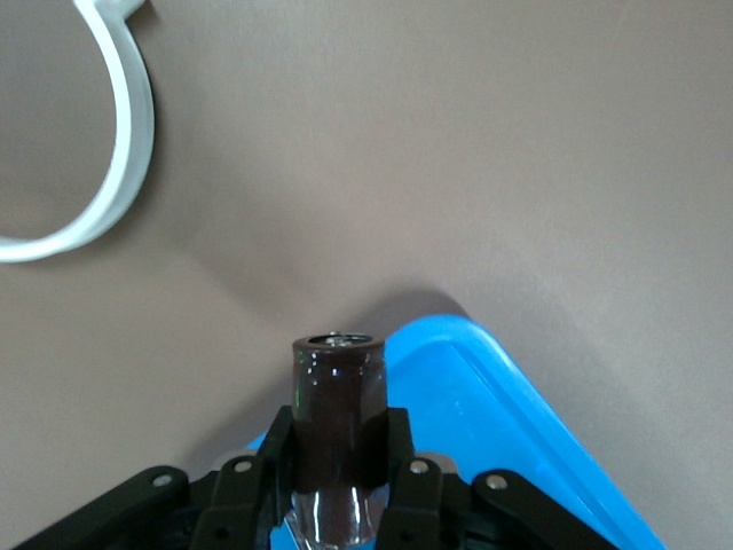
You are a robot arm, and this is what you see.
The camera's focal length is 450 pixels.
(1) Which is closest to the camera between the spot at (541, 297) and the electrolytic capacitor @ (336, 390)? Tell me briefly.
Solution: Looks like the electrolytic capacitor @ (336, 390).
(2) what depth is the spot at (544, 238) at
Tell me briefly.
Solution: Close to 10.1 inches.
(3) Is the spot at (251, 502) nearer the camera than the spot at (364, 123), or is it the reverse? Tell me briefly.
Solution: Should be the spot at (251, 502).
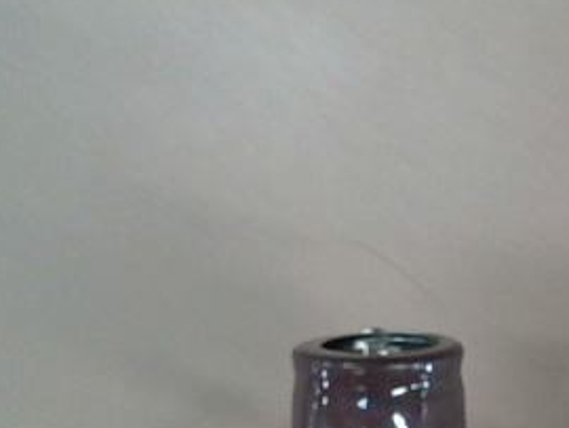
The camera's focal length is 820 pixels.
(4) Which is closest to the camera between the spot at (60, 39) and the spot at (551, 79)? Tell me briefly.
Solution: Looks like the spot at (551, 79).
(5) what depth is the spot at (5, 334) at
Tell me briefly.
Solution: Close to 11.7 inches.
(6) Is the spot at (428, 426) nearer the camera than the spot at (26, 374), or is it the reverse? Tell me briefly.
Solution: Should be the spot at (428, 426).
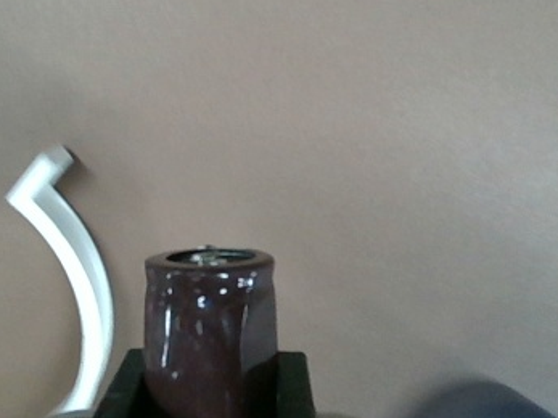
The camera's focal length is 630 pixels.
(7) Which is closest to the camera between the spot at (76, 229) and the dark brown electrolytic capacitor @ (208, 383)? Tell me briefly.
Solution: Looks like the dark brown electrolytic capacitor @ (208, 383).
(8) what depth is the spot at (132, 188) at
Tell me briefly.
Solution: Close to 11.0 inches.
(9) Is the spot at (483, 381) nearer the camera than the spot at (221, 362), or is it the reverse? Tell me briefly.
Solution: Should be the spot at (221, 362).
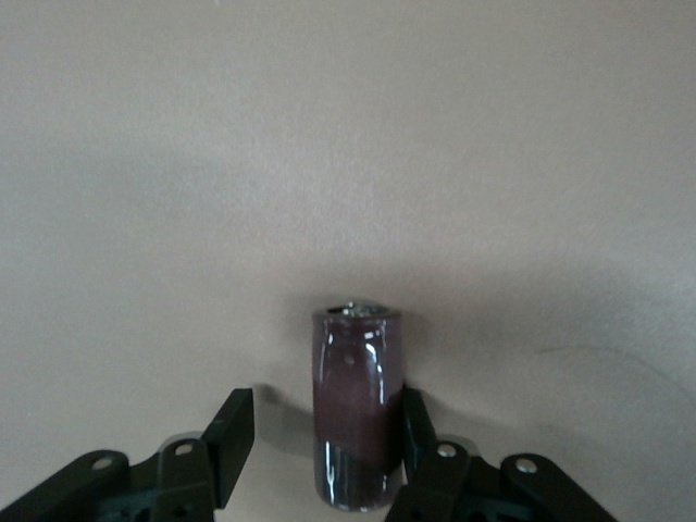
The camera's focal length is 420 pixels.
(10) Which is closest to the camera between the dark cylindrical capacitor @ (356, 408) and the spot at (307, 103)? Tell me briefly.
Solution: Looks like the dark cylindrical capacitor @ (356, 408).
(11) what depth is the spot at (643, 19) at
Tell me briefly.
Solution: Close to 5.5 inches.
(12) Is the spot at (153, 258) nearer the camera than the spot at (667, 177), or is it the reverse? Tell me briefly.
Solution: Should be the spot at (667, 177).
